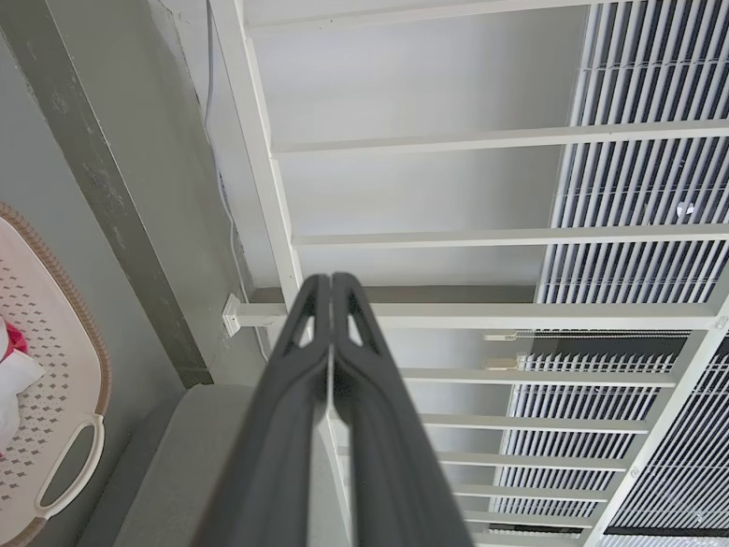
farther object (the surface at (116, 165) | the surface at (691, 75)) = surface at (691, 75)
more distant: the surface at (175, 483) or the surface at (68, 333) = surface at (175, 483)
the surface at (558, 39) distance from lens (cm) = 83.5
